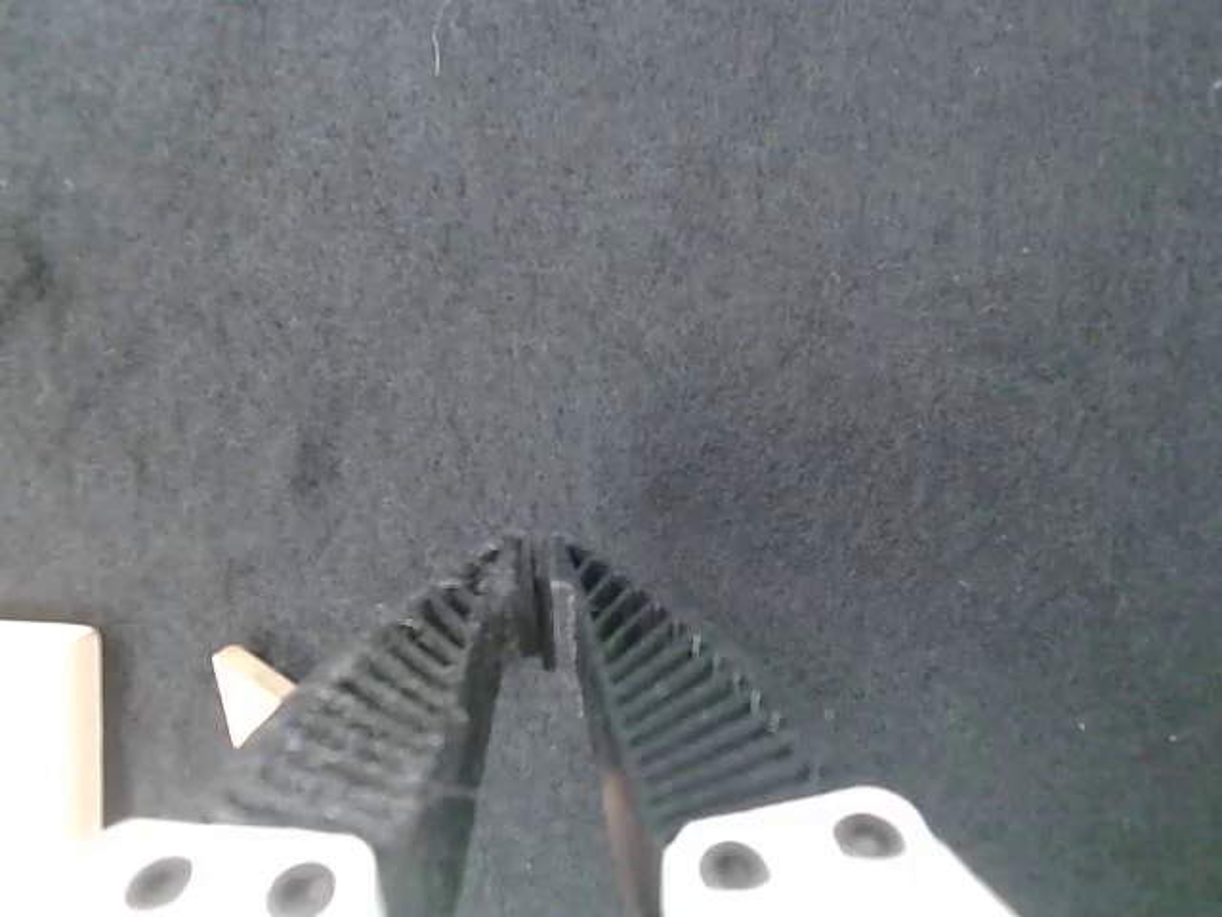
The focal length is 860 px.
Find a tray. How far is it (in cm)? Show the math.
Pixel: (46, 726)
Endpoints: (51, 623), (51, 841)
Apparent size = 841 - 623 = 218 px
Actual size: about 3.8 cm
Distance from the camera = focal length * actual size / apparent size = 860 * 3.8 / 218 = 15.0 cm
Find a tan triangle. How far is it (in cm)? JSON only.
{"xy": [247, 686], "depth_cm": 14.3}
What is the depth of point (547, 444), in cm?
14.6
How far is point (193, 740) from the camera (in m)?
0.152
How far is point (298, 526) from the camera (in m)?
0.149
